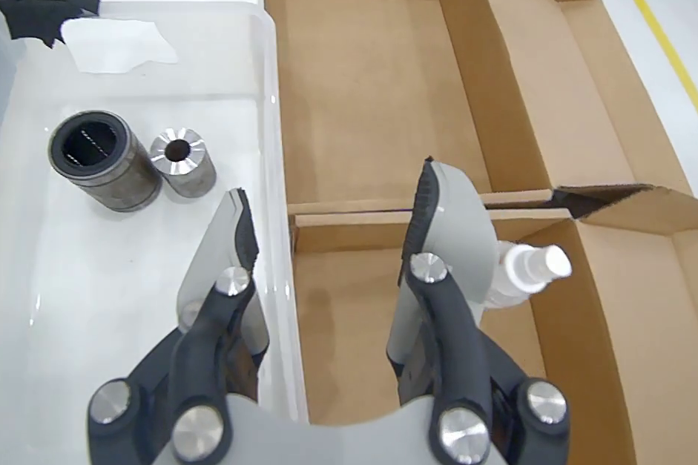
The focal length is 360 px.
The dark cylindrical bearing is approximately 5.2 cm in width.
Taking its longest dimension, the smaller silver metal sleeve measures about 5.8 cm.
Measured from the camera, the smaller silver metal sleeve is 25.4 cm away.
The smaller silver metal sleeve is approximately 3.6 cm in width.
